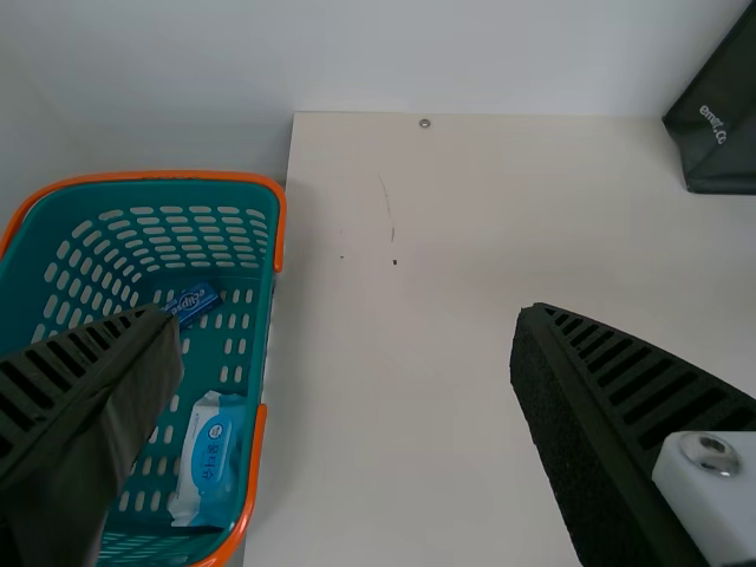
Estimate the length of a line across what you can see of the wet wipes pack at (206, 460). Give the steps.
Real size: about 14.2 cm
Endpoints: (200, 525), (213, 391)
Size in pixels = sqrt((213 - 200)^2 + (525 - 391)^2) = 135 px
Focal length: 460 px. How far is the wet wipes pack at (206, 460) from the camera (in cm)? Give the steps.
Depth = focal length * real size / size in pixels = 460 * 14.2 / 135 = 48.4 cm
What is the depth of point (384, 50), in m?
0.527
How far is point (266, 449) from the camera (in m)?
0.408
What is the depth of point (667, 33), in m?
0.509
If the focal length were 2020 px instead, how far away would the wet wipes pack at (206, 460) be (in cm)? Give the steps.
Depth = focal length * real size / size in pixels = 2020 * 14.2 / 135 = 212.5 cm
